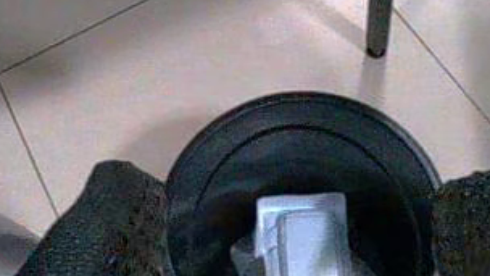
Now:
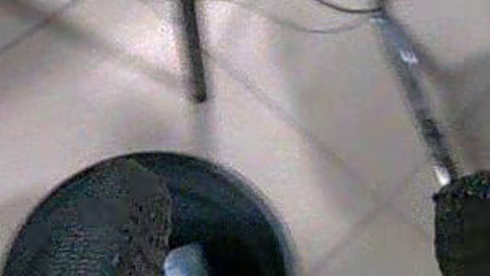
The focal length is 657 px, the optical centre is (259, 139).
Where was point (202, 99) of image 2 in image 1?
[377, 54]
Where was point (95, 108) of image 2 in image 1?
[271, 45]
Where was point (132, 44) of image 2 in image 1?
out of view
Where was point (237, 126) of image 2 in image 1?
[407, 87]
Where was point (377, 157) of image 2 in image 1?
out of view
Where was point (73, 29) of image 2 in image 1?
out of view
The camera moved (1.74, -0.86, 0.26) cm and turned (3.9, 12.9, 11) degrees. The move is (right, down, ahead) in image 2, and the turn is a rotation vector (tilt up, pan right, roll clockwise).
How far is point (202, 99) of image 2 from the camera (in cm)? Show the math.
Same point in image 1: (377, 54)
Lens distortion: small
Corrected for the turn = (377, 54) rotated by (-3.9, -12.9, -11) degrees = (215, 93)
Disparity in x = 215 - 202 = 13 px
Pixels from centre = 215 - 259 = -44 px
Depth = (focal length · move right - pixels from centre · move ahead) / disparity = (657 · 1.74 - (-44) · 0.26) / 13 = (1143.18 - (-11.44)) / 13 = 1154.62 / 13 = 88.8 cm
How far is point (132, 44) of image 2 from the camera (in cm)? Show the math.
Same point in image 1: out of view, so can't triangulate
Depth by eye ≈ 91.8 cm
